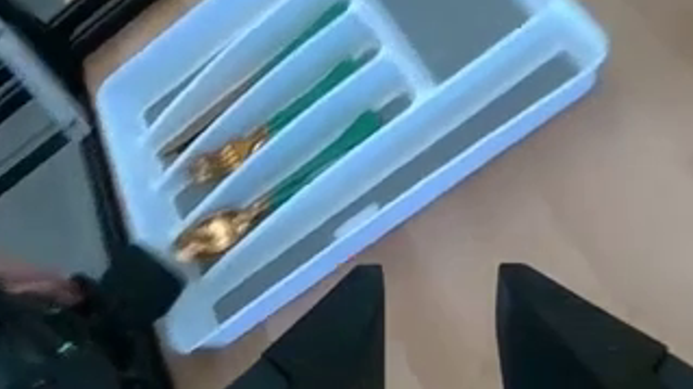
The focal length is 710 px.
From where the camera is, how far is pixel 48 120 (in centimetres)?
80.1

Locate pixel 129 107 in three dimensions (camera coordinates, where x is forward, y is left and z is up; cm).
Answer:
(70.3, 21.3, 8.6)

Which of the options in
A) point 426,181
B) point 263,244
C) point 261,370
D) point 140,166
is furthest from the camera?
point 140,166

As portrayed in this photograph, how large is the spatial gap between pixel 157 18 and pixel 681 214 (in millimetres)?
579

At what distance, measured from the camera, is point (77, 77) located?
0.811 meters

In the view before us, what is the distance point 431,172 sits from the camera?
1.774 ft

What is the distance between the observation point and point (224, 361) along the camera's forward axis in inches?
22.61

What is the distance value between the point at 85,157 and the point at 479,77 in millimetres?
439

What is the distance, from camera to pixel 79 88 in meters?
0.803

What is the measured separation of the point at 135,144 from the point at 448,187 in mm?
320

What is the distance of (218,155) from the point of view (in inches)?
24.86

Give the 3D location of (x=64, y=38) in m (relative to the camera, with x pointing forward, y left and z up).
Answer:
(0.815, 0.322, 0.179)

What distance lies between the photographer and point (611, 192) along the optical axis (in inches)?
18.87

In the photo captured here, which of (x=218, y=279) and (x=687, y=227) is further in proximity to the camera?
(x=218, y=279)

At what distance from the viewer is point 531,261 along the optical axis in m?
0.488

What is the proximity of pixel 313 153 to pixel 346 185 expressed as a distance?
5.7cm

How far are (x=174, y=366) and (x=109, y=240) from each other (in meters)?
0.158

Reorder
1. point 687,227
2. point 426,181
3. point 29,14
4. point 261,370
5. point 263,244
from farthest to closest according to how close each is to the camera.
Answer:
point 29,14 > point 263,244 > point 426,181 > point 687,227 > point 261,370

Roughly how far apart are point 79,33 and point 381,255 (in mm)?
484

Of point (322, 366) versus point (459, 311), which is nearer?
point (322, 366)

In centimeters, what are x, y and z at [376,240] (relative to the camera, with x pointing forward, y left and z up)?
(55.0, -2.4, -3.5)

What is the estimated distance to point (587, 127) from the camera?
1.654 ft

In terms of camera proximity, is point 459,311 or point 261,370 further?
point 459,311
